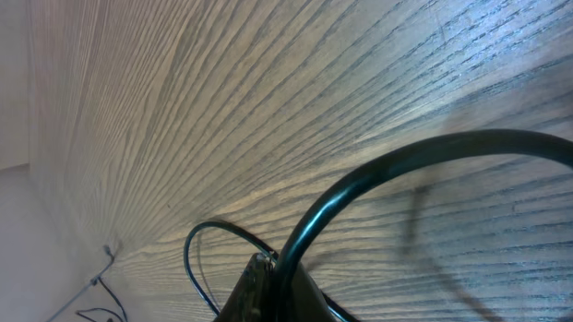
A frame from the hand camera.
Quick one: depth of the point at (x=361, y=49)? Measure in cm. 12.8 centimeters from the camera.
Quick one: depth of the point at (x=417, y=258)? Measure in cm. 14.3 centimeters from the camera.
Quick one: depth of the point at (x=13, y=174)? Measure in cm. 90.4 centimeters from the camera.
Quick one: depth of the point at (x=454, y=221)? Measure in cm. 12.6 centimeters from the camera.
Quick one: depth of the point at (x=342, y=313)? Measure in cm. 18.8 centimeters from the camera.
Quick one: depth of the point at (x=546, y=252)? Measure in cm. 10.8 centimeters from the camera.
